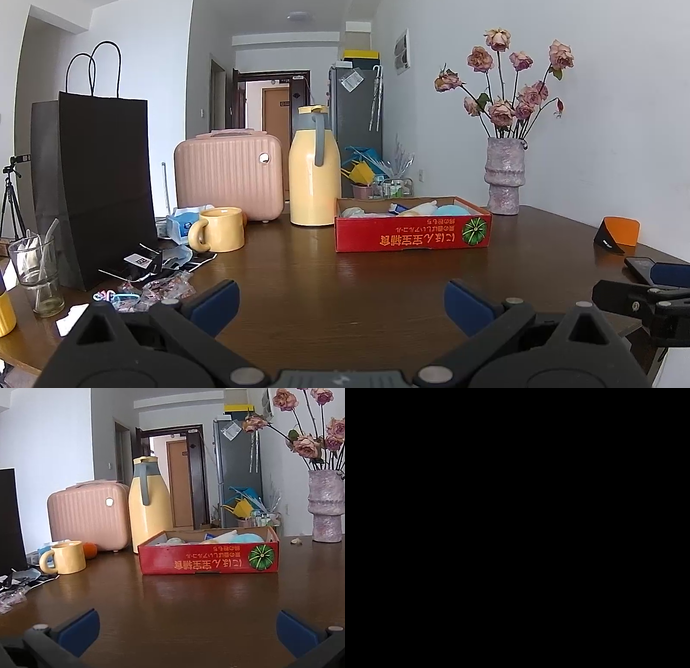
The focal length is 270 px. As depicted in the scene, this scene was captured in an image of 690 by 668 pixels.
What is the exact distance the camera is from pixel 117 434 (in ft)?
13.571

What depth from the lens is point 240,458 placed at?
3315 mm

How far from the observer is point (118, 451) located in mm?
4175

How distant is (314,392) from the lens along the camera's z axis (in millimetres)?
622

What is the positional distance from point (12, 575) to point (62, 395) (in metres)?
3.238

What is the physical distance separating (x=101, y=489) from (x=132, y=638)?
0.642 m

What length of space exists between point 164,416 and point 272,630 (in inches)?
204.70

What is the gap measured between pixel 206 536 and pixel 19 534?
1.889ft

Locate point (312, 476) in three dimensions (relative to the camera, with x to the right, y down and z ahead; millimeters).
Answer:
(459, -175, 807)

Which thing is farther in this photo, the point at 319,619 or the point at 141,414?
the point at 141,414

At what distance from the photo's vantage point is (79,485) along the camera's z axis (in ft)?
3.200

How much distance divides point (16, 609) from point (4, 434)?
3.803 metres

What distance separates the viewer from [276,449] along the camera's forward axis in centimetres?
235.8

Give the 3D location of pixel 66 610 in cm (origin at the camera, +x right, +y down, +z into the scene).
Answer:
(-20.4, 15.4, 47.5)

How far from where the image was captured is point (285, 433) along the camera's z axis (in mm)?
1952

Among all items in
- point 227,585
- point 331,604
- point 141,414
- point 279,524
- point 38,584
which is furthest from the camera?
point 141,414

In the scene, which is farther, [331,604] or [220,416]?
[220,416]

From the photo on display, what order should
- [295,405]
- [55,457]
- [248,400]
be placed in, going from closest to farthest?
[295,405], [55,457], [248,400]

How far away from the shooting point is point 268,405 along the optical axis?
2339mm

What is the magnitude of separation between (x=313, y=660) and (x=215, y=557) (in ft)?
1.769

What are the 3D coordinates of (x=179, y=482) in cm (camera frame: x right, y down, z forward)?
(13.2, -92.6, 547.9)

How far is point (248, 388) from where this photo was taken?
3433 mm

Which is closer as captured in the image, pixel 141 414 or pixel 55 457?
pixel 55 457
